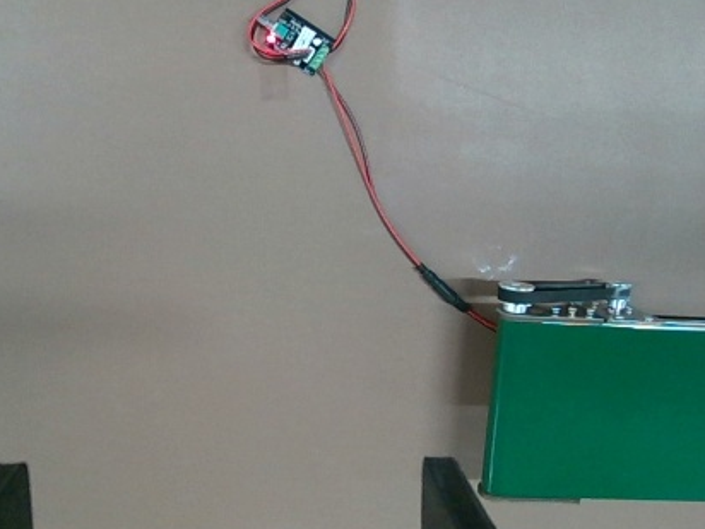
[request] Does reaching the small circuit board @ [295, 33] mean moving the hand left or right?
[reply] right
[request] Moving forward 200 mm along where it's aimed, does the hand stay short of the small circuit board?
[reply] Yes.
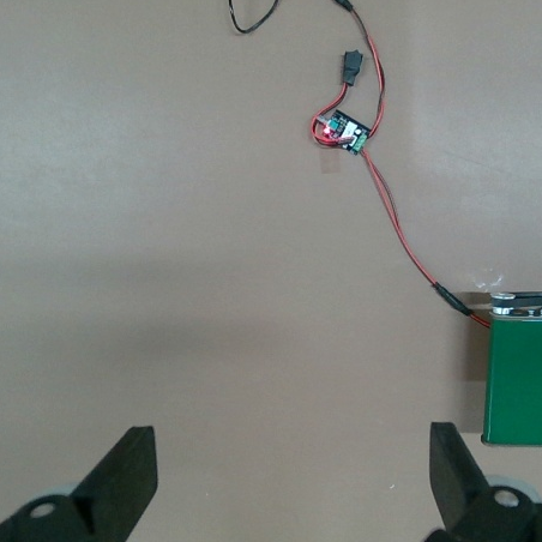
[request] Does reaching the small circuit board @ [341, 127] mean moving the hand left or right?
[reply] right
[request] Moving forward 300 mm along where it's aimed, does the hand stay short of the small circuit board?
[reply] Yes.
